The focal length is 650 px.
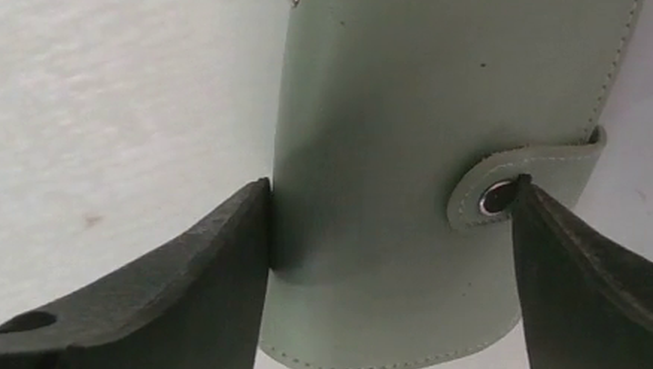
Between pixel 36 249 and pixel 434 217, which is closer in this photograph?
pixel 434 217

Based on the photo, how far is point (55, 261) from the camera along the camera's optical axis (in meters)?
0.177

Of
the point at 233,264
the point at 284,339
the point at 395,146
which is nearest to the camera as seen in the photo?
the point at 233,264

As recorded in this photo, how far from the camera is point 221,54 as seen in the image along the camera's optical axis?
147 millimetres

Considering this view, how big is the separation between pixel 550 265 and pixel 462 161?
0.038 m

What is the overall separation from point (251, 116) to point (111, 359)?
0.096 m

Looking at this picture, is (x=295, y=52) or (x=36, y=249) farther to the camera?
(x=36, y=249)

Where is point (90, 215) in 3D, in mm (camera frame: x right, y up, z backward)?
(-58, -7, -169)

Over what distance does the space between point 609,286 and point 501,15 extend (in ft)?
0.200

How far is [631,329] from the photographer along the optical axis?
72mm

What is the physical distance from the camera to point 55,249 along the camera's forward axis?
175 mm

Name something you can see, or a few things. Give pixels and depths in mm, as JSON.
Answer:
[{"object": "card holder", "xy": [434, 92], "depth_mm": 128}]

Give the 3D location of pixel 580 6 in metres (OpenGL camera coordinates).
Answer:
(0.054, 0.037, -0.128)

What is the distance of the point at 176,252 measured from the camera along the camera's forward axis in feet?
0.342

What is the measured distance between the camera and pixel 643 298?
0.079 m

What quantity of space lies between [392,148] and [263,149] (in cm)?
4.1

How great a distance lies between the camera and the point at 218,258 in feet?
0.337

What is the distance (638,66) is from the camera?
154mm
